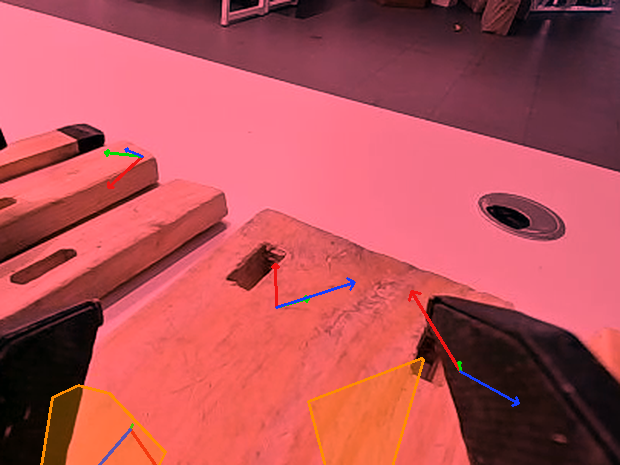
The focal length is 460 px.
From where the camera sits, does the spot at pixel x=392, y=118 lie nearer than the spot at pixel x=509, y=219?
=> No
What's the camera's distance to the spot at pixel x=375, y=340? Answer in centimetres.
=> 19.1 cm
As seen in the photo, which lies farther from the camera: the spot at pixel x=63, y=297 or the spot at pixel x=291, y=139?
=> The spot at pixel x=291, y=139
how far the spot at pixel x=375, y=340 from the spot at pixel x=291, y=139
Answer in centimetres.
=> 24.7 cm
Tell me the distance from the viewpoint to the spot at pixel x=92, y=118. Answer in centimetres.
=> 38.1 cm
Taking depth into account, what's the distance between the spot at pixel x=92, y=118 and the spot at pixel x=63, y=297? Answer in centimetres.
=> 23.3 cm
